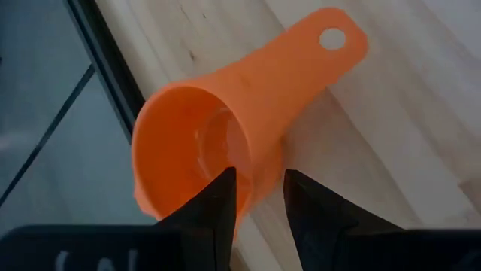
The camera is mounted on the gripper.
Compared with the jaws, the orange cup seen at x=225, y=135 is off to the left.
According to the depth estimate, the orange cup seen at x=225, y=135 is 0.165 m from the camera.
